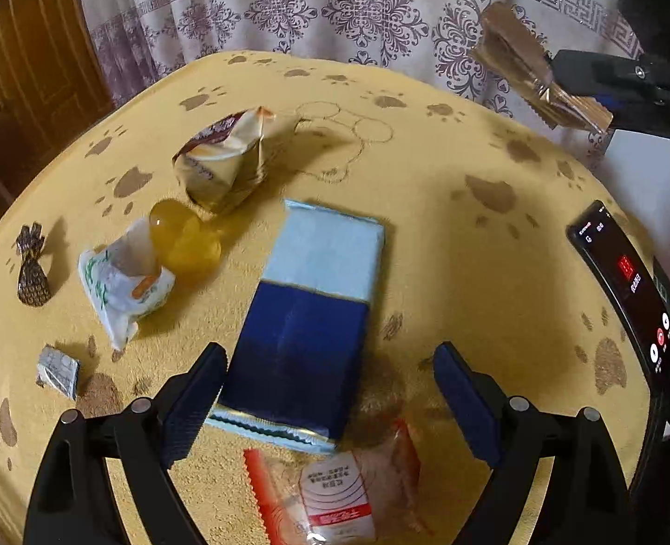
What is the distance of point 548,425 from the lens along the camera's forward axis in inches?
2.18

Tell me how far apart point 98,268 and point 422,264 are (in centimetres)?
17.2

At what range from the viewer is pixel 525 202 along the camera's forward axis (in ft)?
0.58

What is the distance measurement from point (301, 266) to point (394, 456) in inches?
3.84

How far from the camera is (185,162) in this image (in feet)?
0.43

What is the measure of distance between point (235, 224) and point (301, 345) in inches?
3.50

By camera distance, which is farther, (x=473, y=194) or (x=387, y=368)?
(x=473, y=194)

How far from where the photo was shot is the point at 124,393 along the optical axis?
0.11 m

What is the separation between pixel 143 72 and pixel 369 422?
1.35m

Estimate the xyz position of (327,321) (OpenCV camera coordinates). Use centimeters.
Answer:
(-0.3, 2.2, 12.6)

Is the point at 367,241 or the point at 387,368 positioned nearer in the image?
the point at 387,368

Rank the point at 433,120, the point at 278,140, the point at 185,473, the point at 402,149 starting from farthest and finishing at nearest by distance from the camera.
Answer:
1. the point at 433,120
2. the point at 402,149
3. the point at 278,140
4. the point at 185,473

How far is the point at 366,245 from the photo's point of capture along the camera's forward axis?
0.485 feet

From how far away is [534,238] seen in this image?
0.16m

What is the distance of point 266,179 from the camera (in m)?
0.18

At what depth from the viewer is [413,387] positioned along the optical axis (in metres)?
0.12

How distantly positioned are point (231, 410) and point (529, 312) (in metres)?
0.16

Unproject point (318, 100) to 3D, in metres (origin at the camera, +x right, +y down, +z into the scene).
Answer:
(-0.015, -0.168, 0.243)

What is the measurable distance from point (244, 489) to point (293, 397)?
0.170ft

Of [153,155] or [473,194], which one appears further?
[153,155]

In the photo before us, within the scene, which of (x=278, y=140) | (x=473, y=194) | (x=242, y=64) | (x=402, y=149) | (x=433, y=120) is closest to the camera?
(x=278, y=140)

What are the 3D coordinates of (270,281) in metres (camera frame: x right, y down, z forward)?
(-0.031, 0.004, 0.136)

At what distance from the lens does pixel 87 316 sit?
5.17 inches
